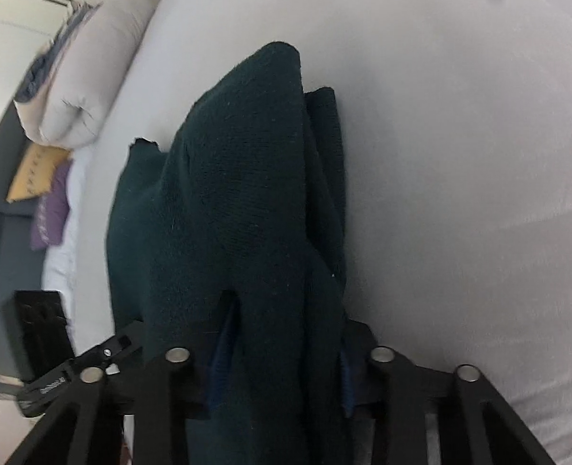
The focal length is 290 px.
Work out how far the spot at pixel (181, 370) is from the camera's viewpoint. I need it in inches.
~3 inches
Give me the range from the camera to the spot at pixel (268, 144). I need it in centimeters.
~11 centimeters
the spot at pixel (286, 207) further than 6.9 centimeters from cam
Yes
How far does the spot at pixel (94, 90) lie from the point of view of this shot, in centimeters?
~82 centimeters
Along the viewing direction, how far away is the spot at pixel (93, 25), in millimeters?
~768 millimeters
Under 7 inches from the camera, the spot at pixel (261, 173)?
Yes
